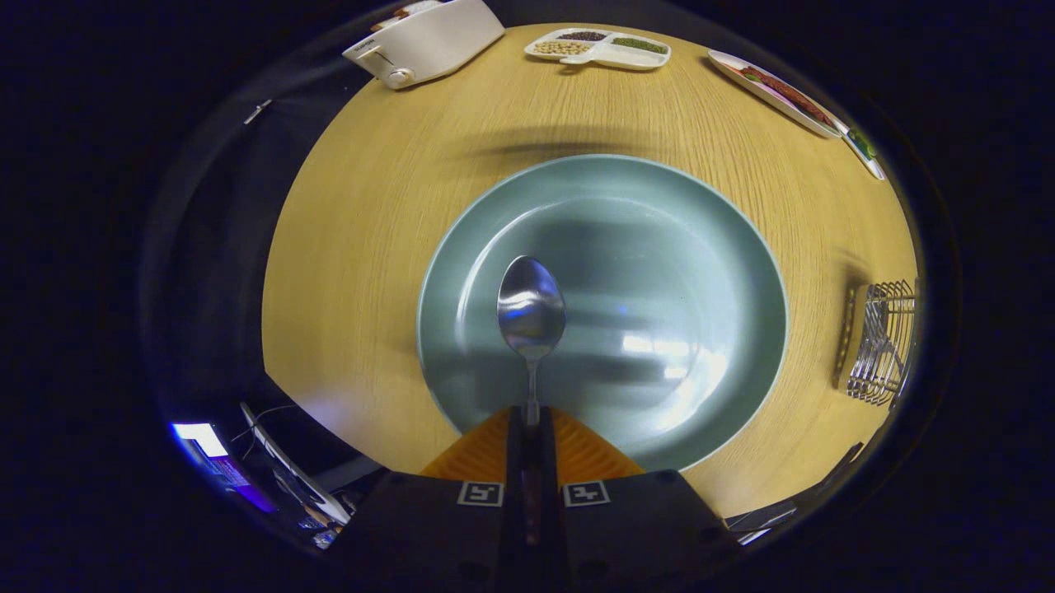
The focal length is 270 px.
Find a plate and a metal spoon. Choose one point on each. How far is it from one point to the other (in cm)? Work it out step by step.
Plate: pixel (661, 367), depth ≈ 14.3 cm
Metal spoon: pixel (532, 319), depth ≈ 14.9 cm
Difference in the image plane ≈ 8.2 cm
Depth difference = 14.9 − 14.3 = 0.6 cm
Total distance = √(difference in the image plane² + depth difference²) = √(8.2² + 0.6²) = 8.2 cm
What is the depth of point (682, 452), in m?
0.12
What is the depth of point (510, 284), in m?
0.15
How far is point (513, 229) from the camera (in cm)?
15.9
